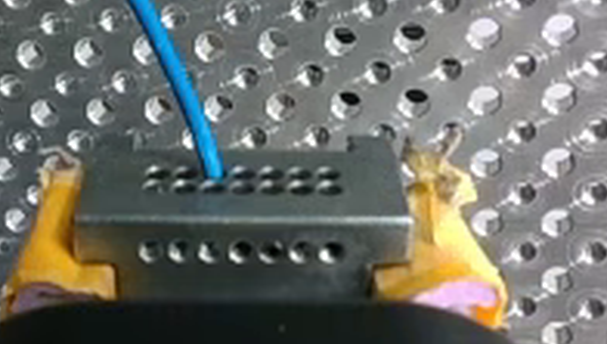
Input: does the camera sit more than 6.3 cm from the connector at [236, 212]
Output: Yep
Input: does the camera sit more than 30 cm from the perforated steel desk at [593, 1]
Output: Nope
Input: does the camera sit more than 5.8 cm from the surface at [466, 292]
Output: Yep
Input: does the camera sit more than 12 cm from the surface at [537, 103]
Output: Yep
Input: does the camera sit more than 37 cm from the surface at [599, 128]
Output: Nope
Input: does the camera sit more than 20 cm from the surface at [500, 261]
Output: Yep
Input: Give me the range from the camera to the surface at [500, 218]. Report lengths in cm. Round it.
Output: 29 cm
